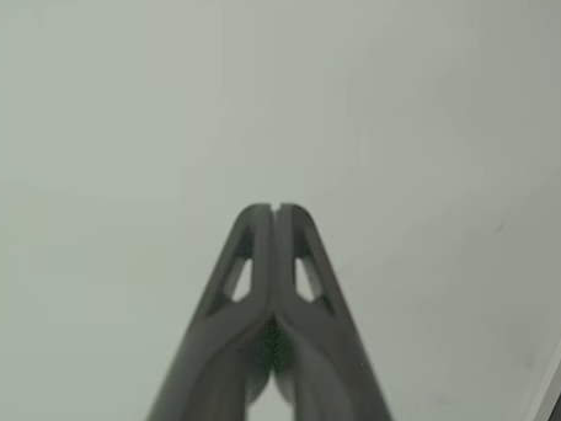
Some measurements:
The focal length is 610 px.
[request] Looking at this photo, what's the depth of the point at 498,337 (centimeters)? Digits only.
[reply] 75.5
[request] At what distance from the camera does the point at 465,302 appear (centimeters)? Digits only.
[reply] 72.1
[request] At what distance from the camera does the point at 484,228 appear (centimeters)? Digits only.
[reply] 66.7
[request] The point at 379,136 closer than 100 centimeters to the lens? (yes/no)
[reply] yes
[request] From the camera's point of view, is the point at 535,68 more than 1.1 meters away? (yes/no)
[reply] no
